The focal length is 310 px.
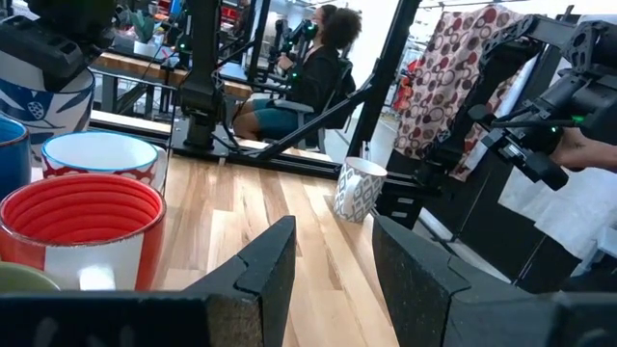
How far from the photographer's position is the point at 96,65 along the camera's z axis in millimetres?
1444

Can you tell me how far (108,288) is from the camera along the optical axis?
0.546 ft

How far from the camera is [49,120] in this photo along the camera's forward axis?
12.29 inches

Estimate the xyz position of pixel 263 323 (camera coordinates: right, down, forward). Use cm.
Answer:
(-0.9, 2.8, 6.0)

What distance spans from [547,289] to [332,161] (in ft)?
5.67

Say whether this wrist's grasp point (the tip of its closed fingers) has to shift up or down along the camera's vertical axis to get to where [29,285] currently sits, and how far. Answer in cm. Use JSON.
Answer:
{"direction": "down", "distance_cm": 3.7}

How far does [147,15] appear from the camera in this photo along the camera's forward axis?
1801 mm

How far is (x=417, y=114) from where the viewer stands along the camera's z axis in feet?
8.85

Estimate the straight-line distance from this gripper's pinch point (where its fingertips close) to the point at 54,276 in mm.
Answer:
159

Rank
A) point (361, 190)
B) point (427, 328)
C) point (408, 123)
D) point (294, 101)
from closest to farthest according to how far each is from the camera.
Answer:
point (427, 328), point (361, 190), point (294, 101), point (408, 123)

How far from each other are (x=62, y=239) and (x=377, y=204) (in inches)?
27.05

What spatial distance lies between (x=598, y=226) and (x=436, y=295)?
6.539 ft

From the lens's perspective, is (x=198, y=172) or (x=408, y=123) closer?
(x=198, y=172)

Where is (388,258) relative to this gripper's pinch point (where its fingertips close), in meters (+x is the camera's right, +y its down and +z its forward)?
(0.012, 0.005, -0.019)

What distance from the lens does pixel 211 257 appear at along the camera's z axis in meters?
0.40

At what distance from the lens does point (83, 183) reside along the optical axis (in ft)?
0.74

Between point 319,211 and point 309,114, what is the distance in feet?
4.89

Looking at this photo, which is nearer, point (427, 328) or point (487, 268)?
point (427, 328)

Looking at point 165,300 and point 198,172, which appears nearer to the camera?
point 165,300

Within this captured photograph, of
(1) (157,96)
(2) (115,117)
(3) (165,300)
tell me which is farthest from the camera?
(1) (157,96)

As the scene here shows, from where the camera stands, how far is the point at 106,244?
17.2cm

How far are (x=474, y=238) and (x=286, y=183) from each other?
209.0 cm

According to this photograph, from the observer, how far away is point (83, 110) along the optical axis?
337 millimetres

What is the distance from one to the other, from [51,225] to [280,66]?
1.99 meters

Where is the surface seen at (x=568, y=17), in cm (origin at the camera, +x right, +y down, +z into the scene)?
(148.4, -91.2, 178.0)

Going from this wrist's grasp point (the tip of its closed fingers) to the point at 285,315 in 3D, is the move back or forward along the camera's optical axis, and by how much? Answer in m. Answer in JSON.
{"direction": "back", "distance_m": 0.024}

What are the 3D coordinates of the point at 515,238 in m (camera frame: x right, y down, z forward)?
(1.311, 0.400, 1.981)
